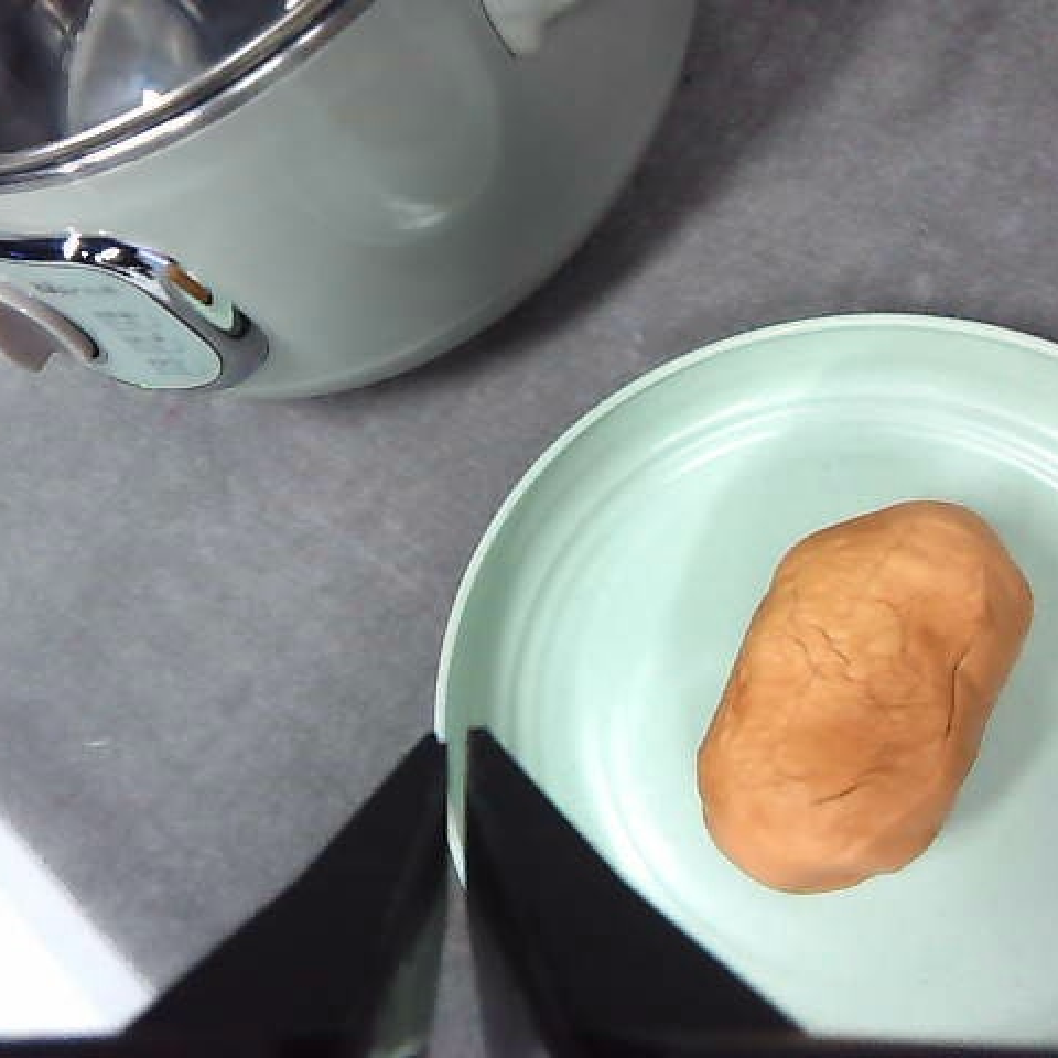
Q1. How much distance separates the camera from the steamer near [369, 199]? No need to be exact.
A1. 24 cm or so.

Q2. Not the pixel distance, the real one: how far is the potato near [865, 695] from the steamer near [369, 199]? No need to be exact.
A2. Best guess: 16 cm.

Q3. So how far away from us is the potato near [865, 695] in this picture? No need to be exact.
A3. About 20 cm.

